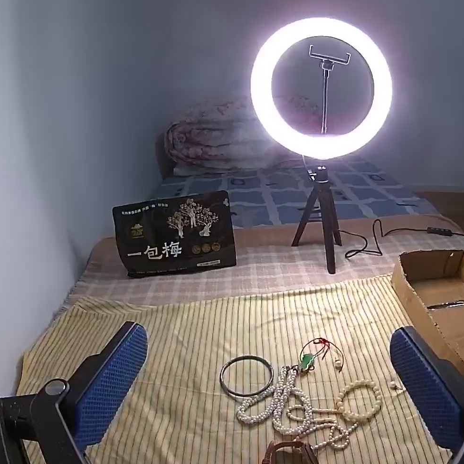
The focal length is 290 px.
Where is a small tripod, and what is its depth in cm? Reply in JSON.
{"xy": [321, 192], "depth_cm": 54.7}
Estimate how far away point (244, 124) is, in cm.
117.5
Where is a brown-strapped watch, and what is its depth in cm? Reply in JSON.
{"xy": [302, 448], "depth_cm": 25.0}
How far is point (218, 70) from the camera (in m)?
1.39
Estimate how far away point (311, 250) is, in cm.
63.2
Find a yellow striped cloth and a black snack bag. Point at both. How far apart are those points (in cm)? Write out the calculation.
Yellow striped cloth: at (175, 458), depth ≈ 24.9 cm
Black snack bag: at (165, 235), depth ≈ 54.6 cm
Gap across the image ≈ 27.1 cm
Depth gap = 54.6 - 24.9 = 29.7 cm
Total distance = sqrt(gap across the image^2 + depth gap^2) = sqrt(27.1^2 + 29.7^2) = 40.2 cm
